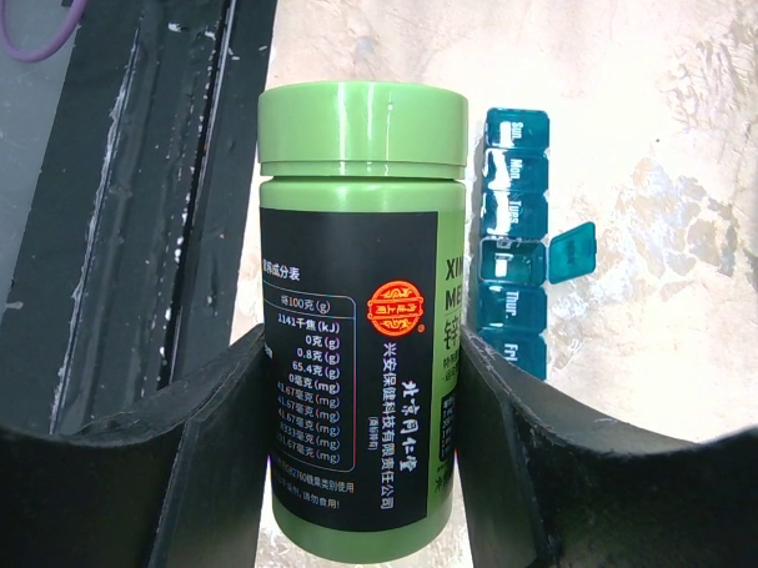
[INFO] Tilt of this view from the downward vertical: 13°
